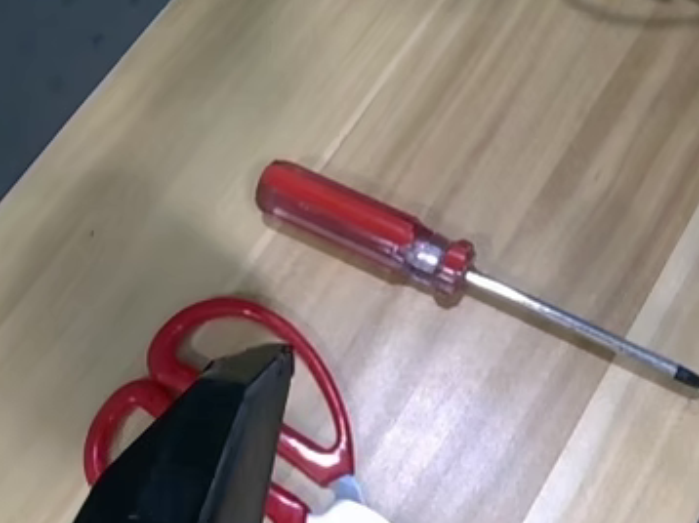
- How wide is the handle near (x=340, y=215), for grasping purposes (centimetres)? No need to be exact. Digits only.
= 2
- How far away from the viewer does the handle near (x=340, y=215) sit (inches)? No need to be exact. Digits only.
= 11
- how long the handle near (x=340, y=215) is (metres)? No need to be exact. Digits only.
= 0.09
